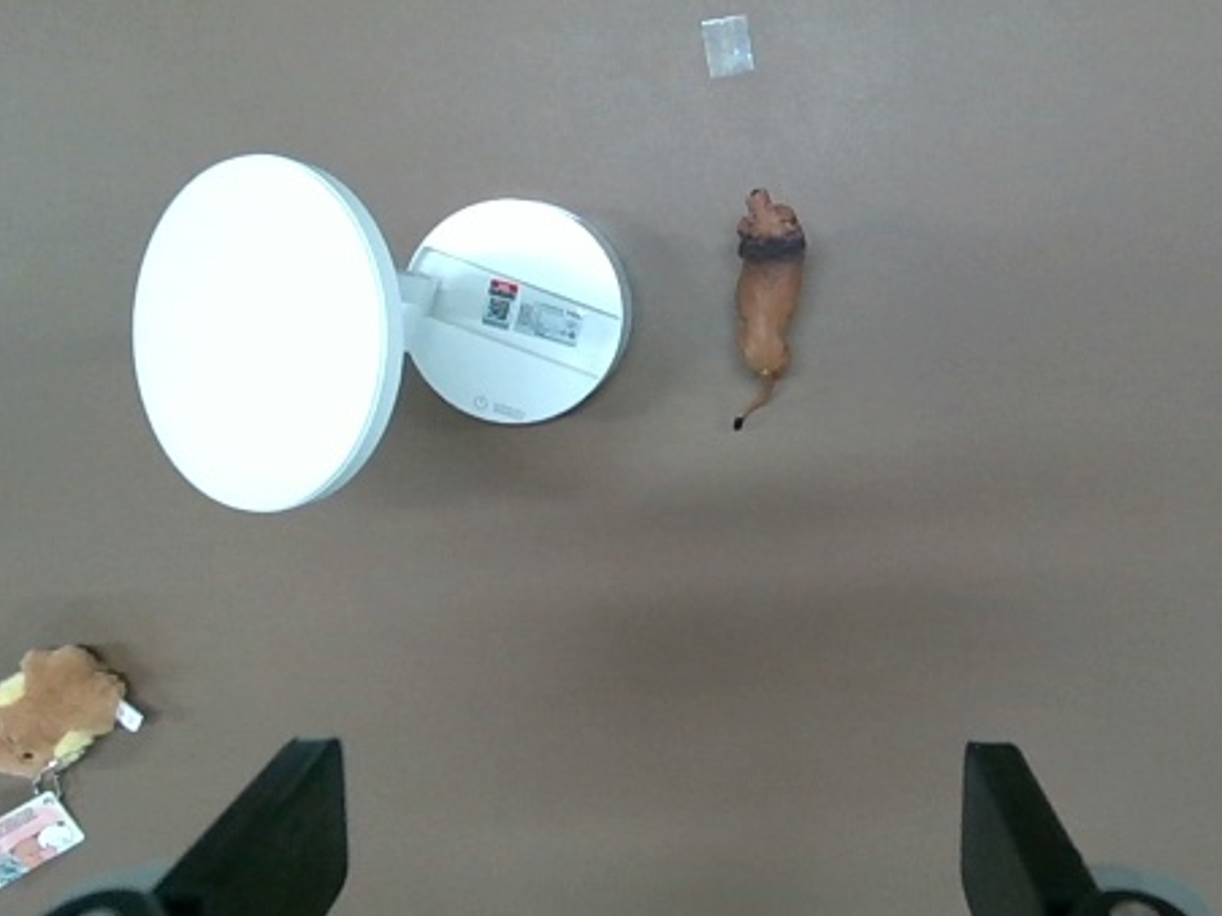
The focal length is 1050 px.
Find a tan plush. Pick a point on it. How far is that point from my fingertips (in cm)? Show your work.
Where the fingertips would meet: at (657, 766), depth ≈ 16.4 cm
Tan plush: at (44, 716), depth ≈ 58.9 cm
Forward = object depth − fingertip depth = 58.9 − 16.4 = 42.5 cm
Right of the fingertips ≈ -37.4 cm
Down from the fingertips ≈ 13.4 cm
Distance = √(forward² + right² + down²) = √(42.5² + (-37.4)² + 13.4²) = 58.2 cm
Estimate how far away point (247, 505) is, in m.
0.342
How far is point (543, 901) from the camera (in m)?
0.620
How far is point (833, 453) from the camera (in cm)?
58.2
